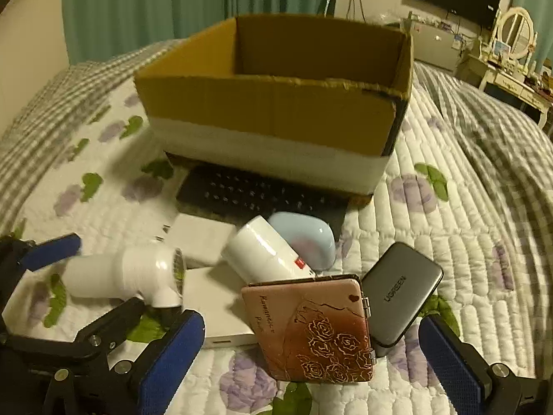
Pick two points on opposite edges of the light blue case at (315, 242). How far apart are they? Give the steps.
Actual span ≈ 4.9 cm
Opposite edges: (288, 212), (333, 262)
Span in the image = √((333 - 288)² + (262 - 212)²) = 67 px
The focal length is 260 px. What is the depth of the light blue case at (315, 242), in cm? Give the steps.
Depth = focal length × actual span / span in the image = 260 × 4.9 / 67 = 19.0 cm
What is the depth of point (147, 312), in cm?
15.1
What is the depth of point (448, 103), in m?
0.338
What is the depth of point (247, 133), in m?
0.169
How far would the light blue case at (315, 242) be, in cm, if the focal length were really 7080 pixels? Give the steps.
Depth = focal length × actual span / span in the image = 7080 × 4.9 / 67 = 517.8 cm
